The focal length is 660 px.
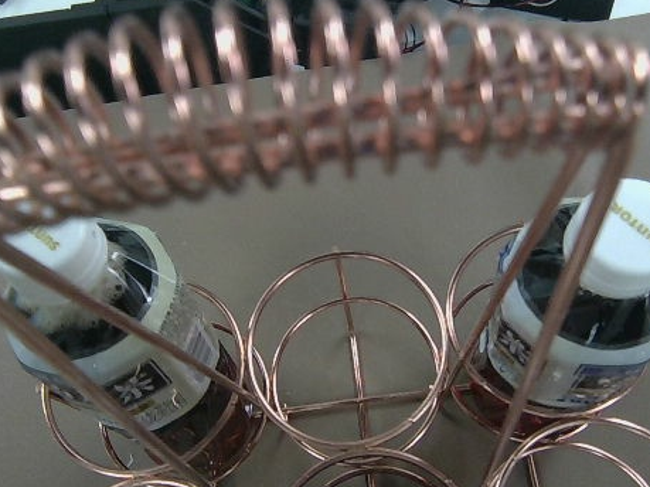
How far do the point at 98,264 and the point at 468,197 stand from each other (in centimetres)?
28.3

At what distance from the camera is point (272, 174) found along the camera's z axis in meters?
0.079

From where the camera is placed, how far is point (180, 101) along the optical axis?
3.06 inches

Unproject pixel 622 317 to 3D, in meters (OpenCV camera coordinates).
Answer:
(0.091, 0.023, 0.198)

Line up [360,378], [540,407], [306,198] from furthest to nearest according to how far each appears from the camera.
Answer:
[306,198], [360,378], [540,407]

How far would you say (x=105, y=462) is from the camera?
1.254 ft

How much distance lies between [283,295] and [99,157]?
341 millimetres

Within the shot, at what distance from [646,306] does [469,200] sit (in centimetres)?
23.9

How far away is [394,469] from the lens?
34.7cm

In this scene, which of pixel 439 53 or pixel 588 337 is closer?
pixel 439 53

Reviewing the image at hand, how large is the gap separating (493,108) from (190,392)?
0.220 m

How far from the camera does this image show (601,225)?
0.094m

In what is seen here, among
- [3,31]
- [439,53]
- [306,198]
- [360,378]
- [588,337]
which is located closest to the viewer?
[439,53]

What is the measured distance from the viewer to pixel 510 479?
35.2cm

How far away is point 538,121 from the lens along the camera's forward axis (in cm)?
7.5

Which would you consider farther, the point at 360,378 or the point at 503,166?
the point at 503,166

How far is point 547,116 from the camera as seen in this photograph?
0.247 feet

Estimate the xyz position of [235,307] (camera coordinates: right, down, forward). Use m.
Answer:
(-0.056, 0.041, 0.415)

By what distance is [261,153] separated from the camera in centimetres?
7.7

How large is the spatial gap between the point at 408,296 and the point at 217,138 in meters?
0.339

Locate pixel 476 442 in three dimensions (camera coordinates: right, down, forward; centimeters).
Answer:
(8.5, 11.1, 36.1)

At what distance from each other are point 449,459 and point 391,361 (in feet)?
0.212

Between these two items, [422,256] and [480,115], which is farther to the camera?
[422,256]
